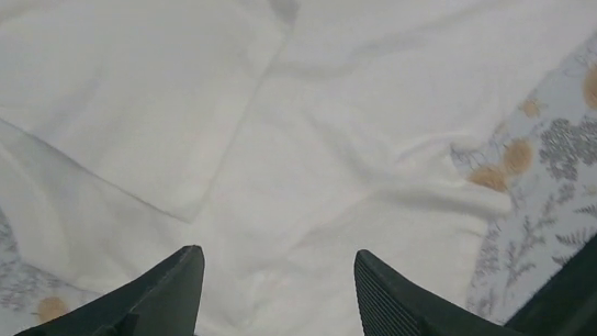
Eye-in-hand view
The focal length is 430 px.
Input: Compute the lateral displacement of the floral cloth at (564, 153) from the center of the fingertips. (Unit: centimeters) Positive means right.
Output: 25.6
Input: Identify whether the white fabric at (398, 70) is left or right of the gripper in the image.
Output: right
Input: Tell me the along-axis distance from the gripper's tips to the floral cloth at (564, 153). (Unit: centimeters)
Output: 20.0
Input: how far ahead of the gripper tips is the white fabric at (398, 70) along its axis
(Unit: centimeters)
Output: 21.3
